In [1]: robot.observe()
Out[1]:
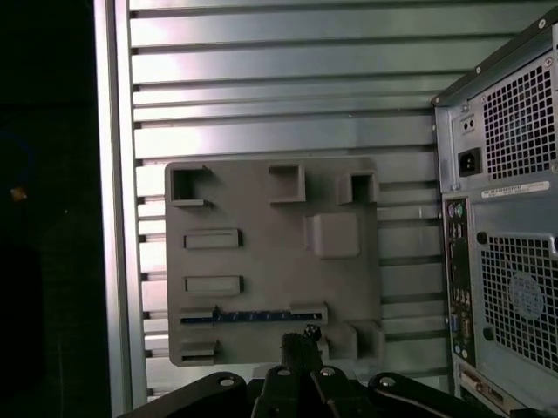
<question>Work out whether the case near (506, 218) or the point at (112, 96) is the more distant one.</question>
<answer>point at (112, 96)</answer>
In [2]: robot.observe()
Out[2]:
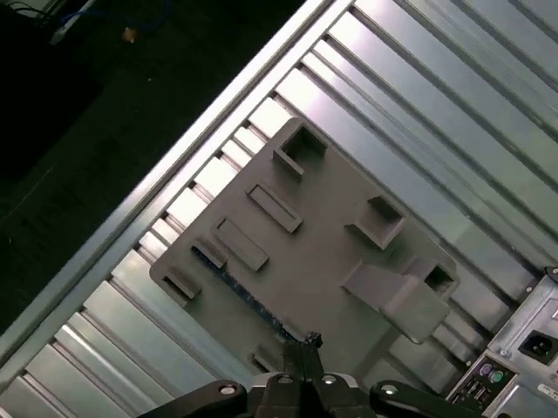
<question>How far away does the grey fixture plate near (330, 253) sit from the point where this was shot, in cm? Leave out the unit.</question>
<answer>32.6</answer>
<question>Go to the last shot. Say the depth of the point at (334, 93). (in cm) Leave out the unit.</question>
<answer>34.2</answer>
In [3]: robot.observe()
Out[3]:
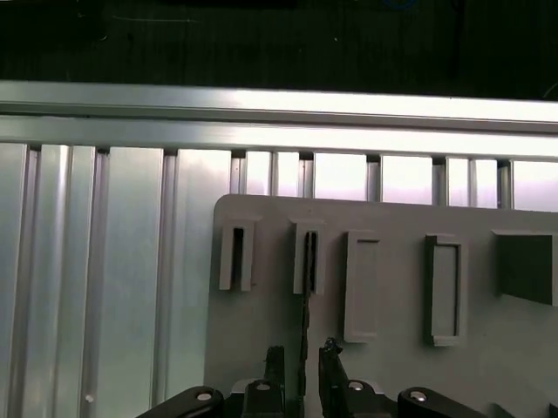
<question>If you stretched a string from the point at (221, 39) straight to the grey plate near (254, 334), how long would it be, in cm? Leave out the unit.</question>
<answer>100.6</answer>
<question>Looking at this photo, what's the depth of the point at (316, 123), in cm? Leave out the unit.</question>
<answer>20.4</answer>
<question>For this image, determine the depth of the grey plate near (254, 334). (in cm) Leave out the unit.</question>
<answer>18.9</answer>
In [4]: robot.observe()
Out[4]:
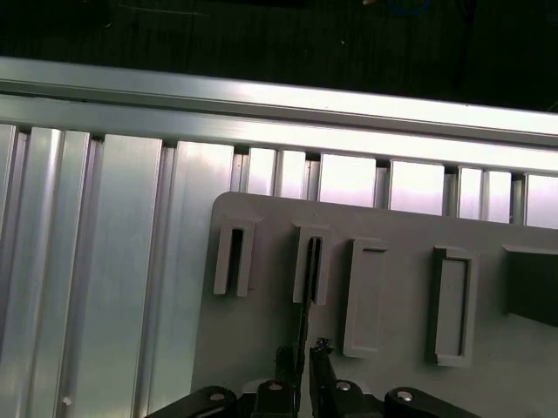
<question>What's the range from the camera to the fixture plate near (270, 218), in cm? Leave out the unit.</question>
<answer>18.1</answer>
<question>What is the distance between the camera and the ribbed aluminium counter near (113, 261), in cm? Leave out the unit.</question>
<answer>18.3</answer>
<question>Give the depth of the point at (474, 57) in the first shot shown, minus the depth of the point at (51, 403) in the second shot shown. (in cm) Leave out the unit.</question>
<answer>4.9</answer>
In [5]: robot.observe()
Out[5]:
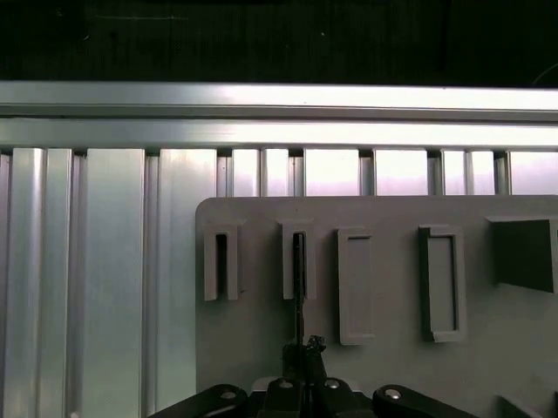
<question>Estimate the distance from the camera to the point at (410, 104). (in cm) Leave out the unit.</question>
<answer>19.5</answer>
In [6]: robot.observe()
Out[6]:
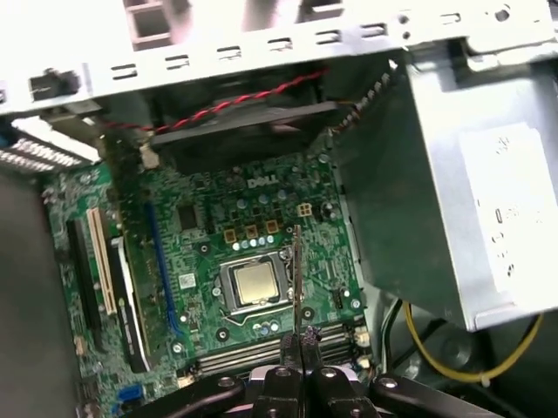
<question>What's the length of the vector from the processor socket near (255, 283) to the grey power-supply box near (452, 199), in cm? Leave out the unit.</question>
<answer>17.5</answer>
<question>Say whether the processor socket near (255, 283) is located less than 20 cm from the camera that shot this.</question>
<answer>no</answer>
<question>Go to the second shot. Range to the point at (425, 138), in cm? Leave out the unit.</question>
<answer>34.0</answer>
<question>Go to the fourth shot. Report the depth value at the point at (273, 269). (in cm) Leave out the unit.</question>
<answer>18.0</answer>
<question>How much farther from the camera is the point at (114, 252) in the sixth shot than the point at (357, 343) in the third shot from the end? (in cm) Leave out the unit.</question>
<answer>5.2</answer>
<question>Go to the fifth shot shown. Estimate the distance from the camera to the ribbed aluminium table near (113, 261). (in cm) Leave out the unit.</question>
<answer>18.4</answer>
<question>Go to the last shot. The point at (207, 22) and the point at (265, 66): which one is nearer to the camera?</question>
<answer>point at (265, 66)</answer>
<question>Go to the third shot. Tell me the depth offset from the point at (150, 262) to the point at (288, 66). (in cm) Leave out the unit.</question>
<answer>81.1</answer>
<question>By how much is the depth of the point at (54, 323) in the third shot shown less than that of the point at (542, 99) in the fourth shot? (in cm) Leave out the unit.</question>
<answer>85.7</answer>
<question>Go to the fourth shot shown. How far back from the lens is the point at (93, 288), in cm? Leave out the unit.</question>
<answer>18.1</answer>
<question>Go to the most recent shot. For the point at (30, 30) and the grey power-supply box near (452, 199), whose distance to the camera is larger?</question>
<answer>point at (30, 30)</answer>
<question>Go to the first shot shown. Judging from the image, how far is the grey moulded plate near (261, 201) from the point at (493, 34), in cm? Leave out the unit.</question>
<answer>31.1</answer>
